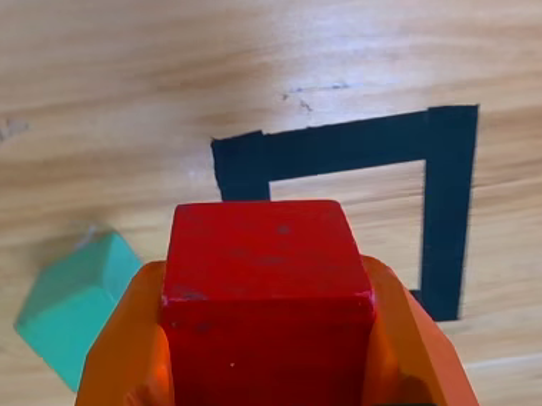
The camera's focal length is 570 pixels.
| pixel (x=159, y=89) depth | 0.208 metres |
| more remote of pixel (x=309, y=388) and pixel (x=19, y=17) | Pixel (x=19, y=17) |
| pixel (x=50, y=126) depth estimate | 0.209 metres |
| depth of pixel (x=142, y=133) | 0.214 metres |
